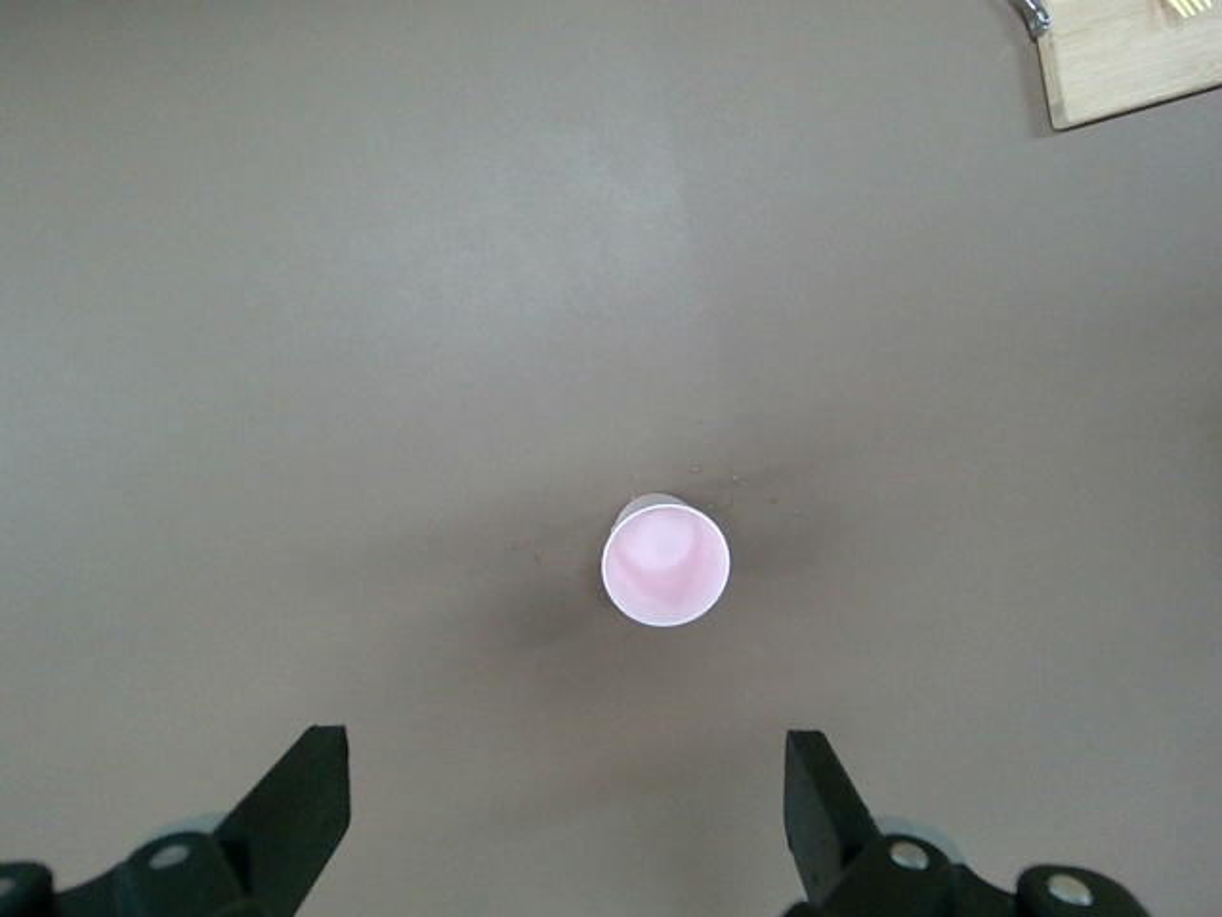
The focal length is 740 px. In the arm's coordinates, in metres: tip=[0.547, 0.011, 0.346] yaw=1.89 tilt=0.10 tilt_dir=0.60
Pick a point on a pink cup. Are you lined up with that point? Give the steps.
Pink cup: pixel (663, 562)
Where the gripper would land: (587, 460)
Gap right in the image ≈ 0.052 m
Gap up in the image ≈ -0.073 m
Image right, in the arm's axes = (cos(yaw), sin(yaw)) = (cos(1.89), sin(1.89)) = (-0.314, 0.949)
Image up, in the arm's axes = (-sin(yaw), cos(yaw)) = (-0.949, -0.314)
Move = gap right × image right + gap up × image up = 0.052 × (-0.314, 0.949) + (-0.073) × (-0.949, -0.314) = (0.053, 0.072) m
New position = tip + move = (0.547, 0.011) + (0.053, 0.072) = (0.600, 0.083) m
Length of the move = √(0.053² + 0.072²) = 0.089 m
Lined up (within 0.02 m)? 0.089 ≥ 0.02, so no
